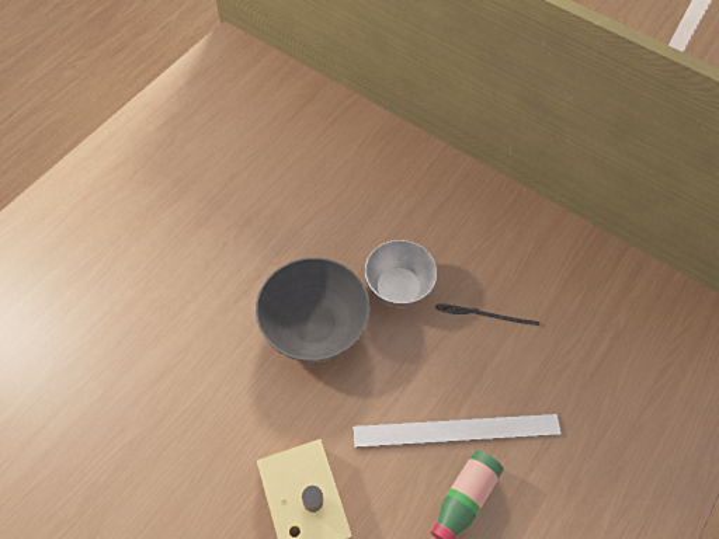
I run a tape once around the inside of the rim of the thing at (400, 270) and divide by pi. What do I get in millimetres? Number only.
104
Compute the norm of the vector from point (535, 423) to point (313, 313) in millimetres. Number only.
355
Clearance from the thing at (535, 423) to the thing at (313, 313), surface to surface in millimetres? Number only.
97
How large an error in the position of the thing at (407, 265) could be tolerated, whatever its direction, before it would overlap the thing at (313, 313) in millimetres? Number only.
10
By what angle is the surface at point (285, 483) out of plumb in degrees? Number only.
90
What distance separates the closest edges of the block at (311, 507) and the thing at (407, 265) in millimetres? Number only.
219
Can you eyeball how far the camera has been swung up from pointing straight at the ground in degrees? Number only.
29
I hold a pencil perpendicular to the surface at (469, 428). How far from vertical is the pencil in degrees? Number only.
0
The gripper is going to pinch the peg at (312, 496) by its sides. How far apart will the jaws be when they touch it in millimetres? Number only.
26
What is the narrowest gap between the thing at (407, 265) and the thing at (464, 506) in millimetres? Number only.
223
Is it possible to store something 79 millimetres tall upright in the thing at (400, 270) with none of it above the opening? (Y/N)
N
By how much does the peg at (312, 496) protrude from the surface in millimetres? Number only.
33
